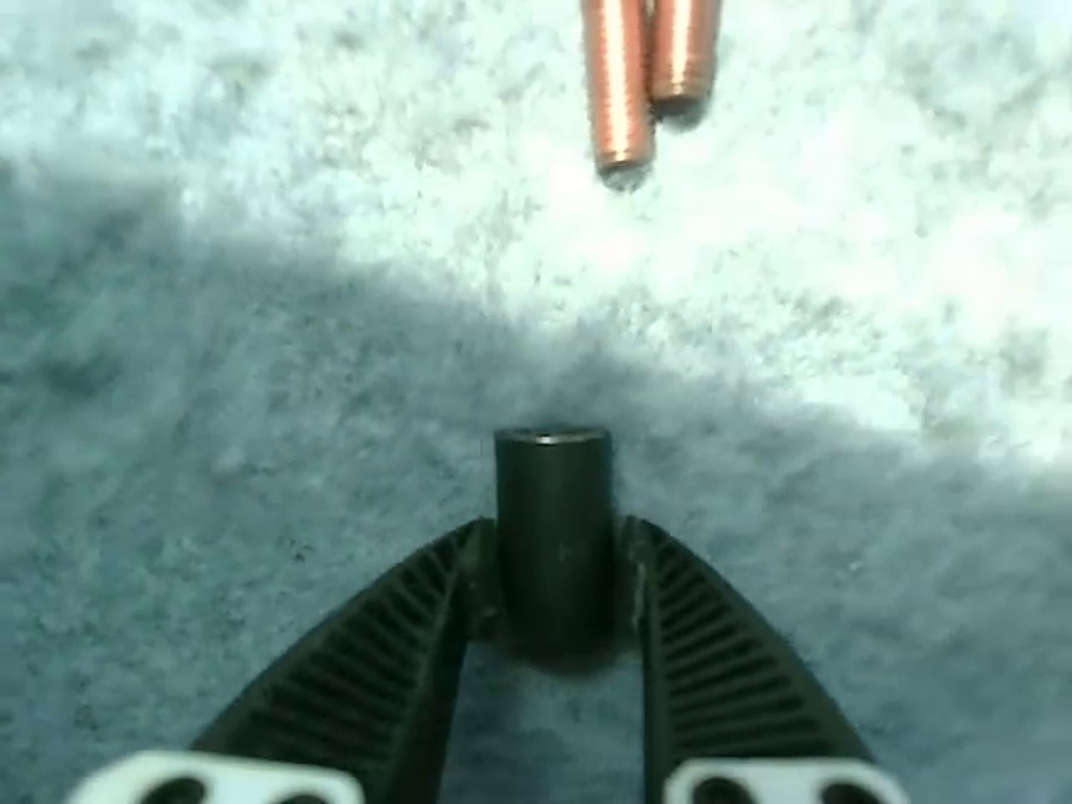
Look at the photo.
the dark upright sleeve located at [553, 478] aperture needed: 0.7 inches.
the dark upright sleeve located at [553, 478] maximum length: 1.4 inches.
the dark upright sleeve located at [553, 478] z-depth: 4.2 inches.
